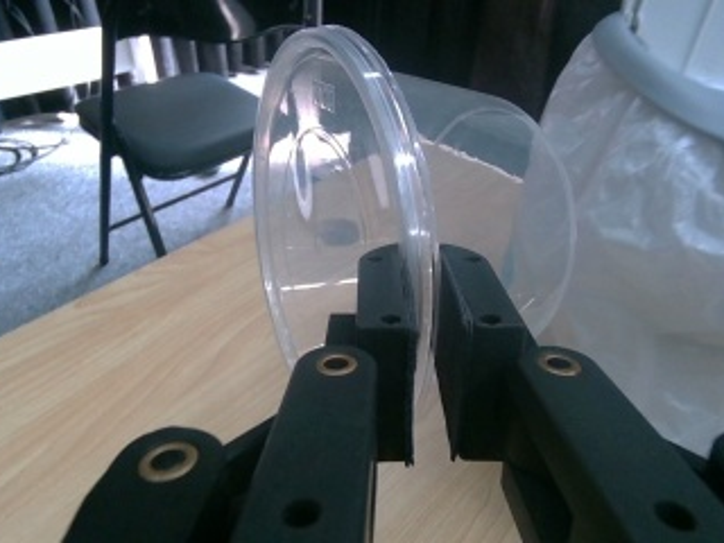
depth check: pixel 675,211 beyond pixel 46,274? (Y/N)
Answer:
N
depth check: pixel 612,121 beyond pixel 12,75? (Y/N)
Answer:
N
depth check: pixel 492,26 beyond pixel 84,118? (Y/N)
Answer:
Y
If I'm looking through this camera, how far away is pixel 521,57?
Answer:
I'd estimate 1.33 m.
How far do you reckon pixel 675,211 is from pixel 521,57?
Answer:
Close to 1.34 m.
Measure how far pixel 84,118 and pixel 12,75 are from each other.
Answer:
~0.75 m
